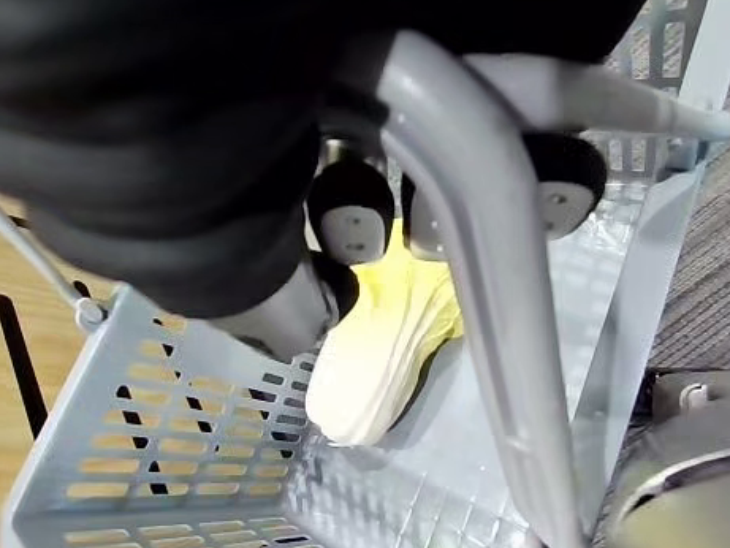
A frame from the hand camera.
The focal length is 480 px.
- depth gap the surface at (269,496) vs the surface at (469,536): 6.1 cm
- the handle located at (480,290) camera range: 6.5 cm
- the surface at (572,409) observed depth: 27.5 cm
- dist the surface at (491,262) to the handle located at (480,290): 0.5 cm
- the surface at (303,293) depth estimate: 9.6 cm
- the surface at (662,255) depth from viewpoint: 15.0 cm
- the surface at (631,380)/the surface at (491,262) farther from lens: the surface at (631,380)
